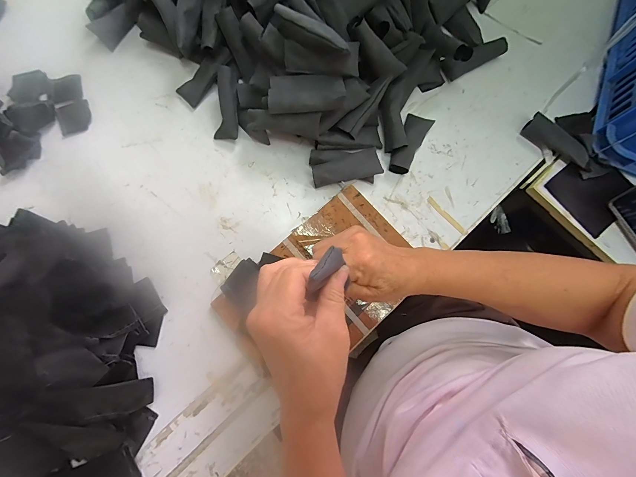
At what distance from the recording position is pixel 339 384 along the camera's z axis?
19.5 centimetres

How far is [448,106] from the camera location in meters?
0.487

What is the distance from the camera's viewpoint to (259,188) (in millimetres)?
458

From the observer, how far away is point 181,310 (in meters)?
0.418

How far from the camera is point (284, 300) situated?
0.619ft

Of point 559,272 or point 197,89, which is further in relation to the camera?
point 197,89

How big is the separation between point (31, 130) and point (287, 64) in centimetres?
41.9

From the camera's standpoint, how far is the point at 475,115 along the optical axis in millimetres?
486

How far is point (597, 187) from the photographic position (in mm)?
457

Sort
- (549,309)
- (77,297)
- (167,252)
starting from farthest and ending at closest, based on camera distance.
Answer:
(167,252) → (77,297) → (549,309)

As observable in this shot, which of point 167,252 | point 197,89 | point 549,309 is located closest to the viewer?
point 549,309

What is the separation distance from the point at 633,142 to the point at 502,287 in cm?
36.3

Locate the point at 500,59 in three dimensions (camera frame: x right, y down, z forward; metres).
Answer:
(0.314, -0.309, 0.502)

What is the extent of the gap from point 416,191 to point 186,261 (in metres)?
0.368

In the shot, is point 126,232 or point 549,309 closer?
point 549,309

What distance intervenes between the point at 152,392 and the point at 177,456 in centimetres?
9.1

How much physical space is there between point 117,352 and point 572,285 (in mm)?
507

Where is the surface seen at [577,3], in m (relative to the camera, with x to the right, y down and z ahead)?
(0.448, -0.406, 0.503)

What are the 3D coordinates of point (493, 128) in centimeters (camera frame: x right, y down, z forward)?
(29.2, -18.3, 48.4)

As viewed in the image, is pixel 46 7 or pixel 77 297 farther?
pixel 46 7

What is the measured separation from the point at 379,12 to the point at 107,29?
1.489ft

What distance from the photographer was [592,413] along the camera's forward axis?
7.05 inches

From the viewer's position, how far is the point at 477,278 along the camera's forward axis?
0.281 metres
